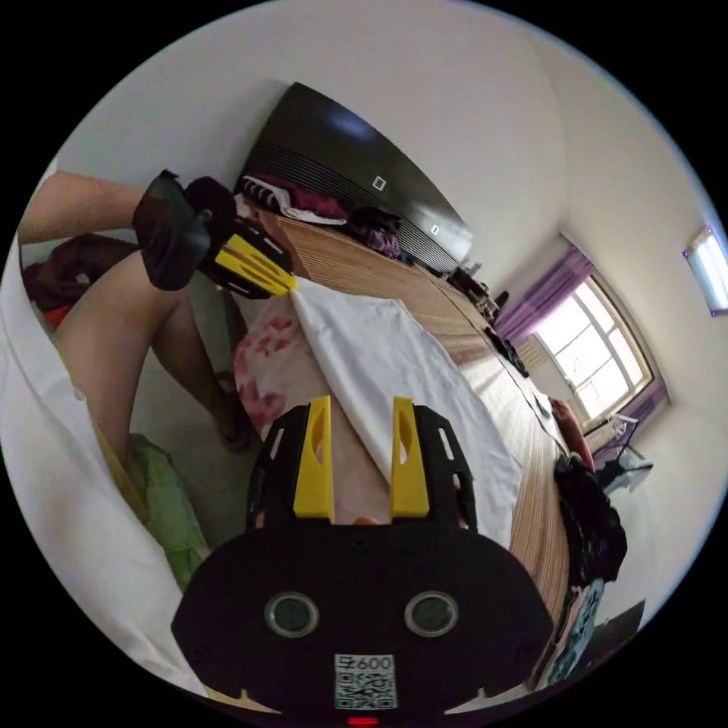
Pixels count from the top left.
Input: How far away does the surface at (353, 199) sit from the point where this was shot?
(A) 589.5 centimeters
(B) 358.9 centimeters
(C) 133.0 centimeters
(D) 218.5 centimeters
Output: C
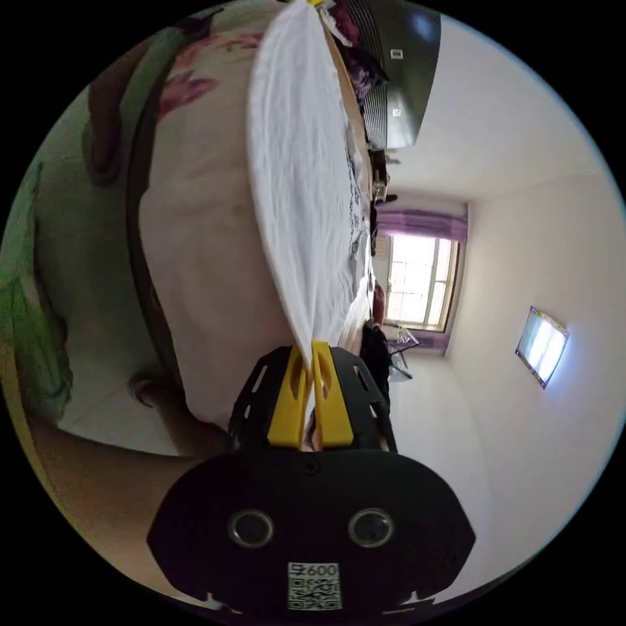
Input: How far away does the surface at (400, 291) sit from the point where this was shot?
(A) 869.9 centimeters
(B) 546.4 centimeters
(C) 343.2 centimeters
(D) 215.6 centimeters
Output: B
